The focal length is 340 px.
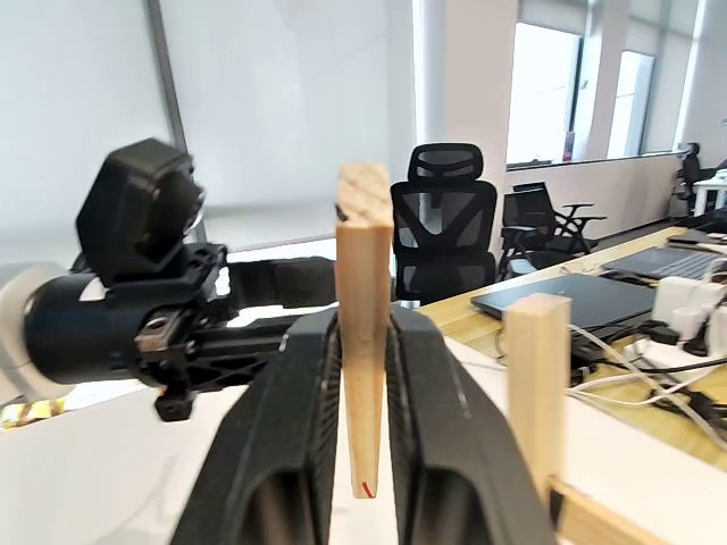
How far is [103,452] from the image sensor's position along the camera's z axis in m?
0.42

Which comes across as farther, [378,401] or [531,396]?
[531,396]

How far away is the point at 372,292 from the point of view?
0.08 m

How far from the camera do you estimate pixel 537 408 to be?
0.570 ft

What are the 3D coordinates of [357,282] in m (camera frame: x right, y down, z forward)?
(-0.001, -0.002, 0.079)

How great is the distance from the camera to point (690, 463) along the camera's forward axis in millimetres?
345

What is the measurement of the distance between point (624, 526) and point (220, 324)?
0.691 feet

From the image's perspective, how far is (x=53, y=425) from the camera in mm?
478

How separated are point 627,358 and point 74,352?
638 millimetres

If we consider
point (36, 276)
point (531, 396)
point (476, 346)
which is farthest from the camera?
point (476, 346)

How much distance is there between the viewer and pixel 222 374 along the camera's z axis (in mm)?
141

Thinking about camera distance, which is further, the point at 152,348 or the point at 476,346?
the point at 476,346

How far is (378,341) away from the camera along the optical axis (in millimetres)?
90

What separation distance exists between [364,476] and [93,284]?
0.432 ft

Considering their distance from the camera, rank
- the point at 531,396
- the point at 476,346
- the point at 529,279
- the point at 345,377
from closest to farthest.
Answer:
1. the point at 345,377
2. the point at 531,396
3. the point at 476,346
4. the point at 529,279

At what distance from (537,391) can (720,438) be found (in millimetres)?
392

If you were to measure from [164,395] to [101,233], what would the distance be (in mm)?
70

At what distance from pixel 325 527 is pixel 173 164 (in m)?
0.12

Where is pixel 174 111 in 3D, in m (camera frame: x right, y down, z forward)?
(-0.709, -0.681, 1.299)

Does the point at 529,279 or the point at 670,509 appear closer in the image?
the point at 670,509

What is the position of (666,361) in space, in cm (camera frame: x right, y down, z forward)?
(42.5, 9.7, 48.3)

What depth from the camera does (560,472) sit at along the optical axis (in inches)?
7.44

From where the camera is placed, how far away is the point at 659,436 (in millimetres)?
393
